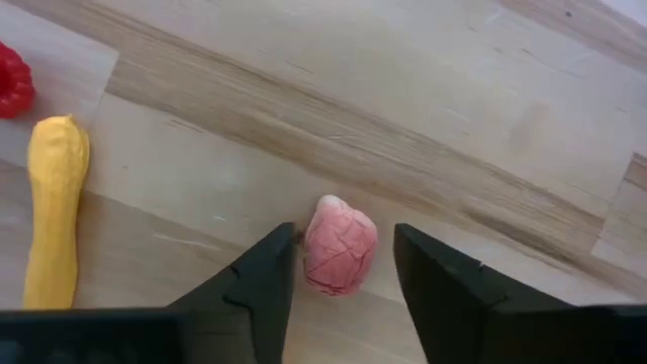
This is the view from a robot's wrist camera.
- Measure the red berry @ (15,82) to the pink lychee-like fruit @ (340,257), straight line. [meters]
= 0.102
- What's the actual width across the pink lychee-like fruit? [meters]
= 0.022
